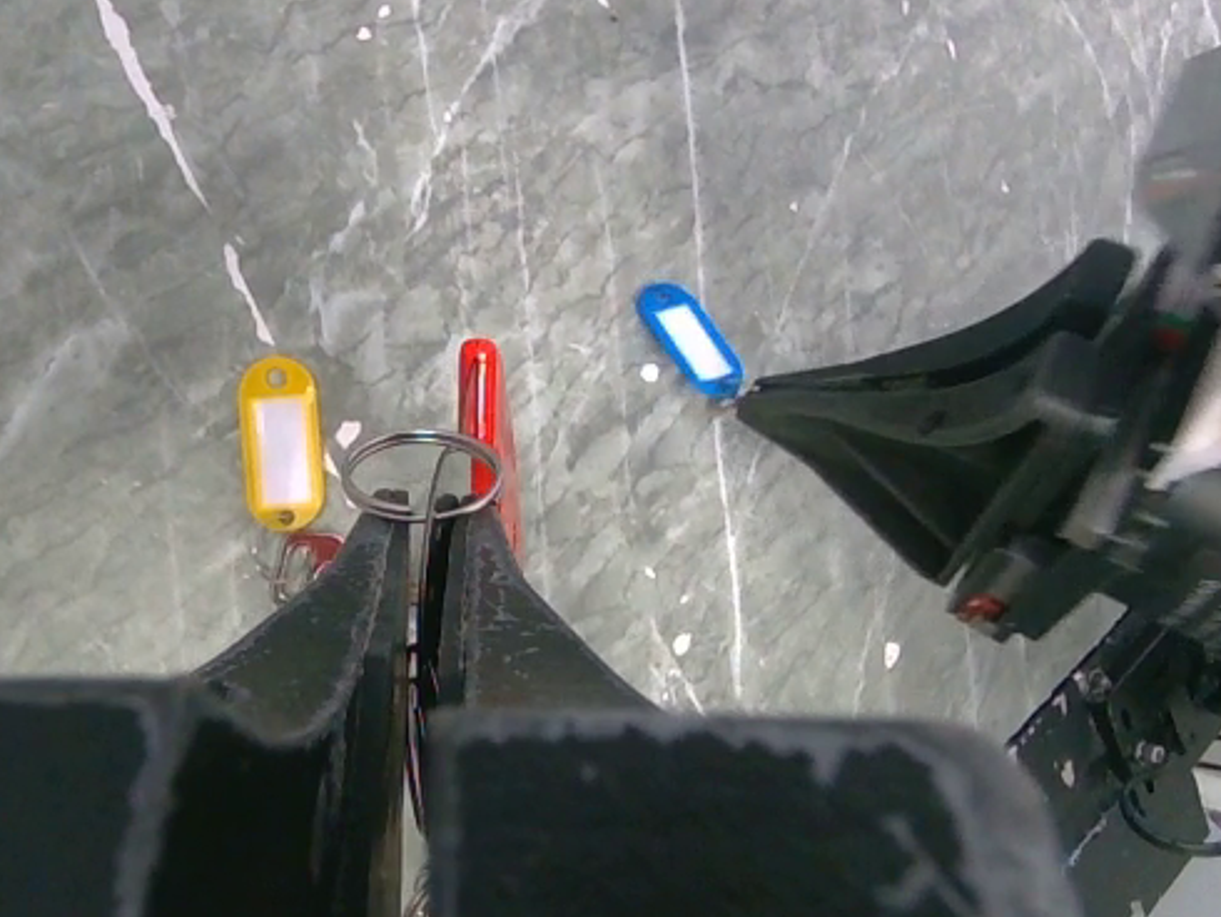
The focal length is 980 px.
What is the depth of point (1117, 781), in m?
0.447
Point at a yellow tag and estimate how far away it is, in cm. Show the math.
Location: (277, 399)
Edges: (275, 357), (286, 528)
Span in pixels = sqrt((286 - 275)^2 + (528 - 357)^2) = 171 px
True span ≈ 4.8 cm
Depth = focal length * true span / span in pixels = 980 * 4.8 / 171 = 27.5 cm
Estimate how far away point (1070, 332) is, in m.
0.223
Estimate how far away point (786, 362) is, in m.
0.370
